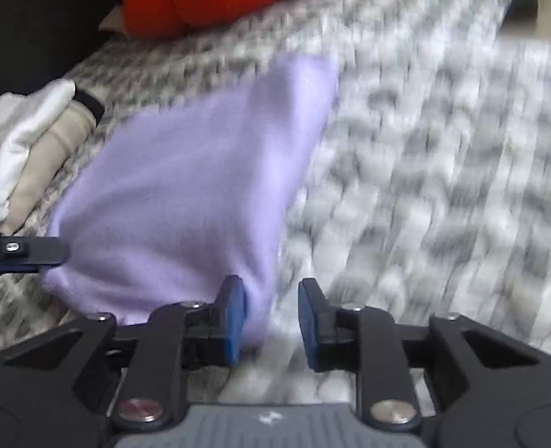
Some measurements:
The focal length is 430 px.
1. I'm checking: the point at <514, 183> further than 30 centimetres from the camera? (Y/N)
N
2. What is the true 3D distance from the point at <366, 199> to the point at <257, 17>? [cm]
approximately 33.0 centimetres
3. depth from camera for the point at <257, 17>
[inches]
approximately 17.6 inches
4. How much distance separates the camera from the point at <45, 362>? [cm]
approximately 7.5 centimetres
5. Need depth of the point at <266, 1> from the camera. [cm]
approximately 44.1 centimetres
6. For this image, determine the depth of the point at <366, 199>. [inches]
approximately 8.2 inches
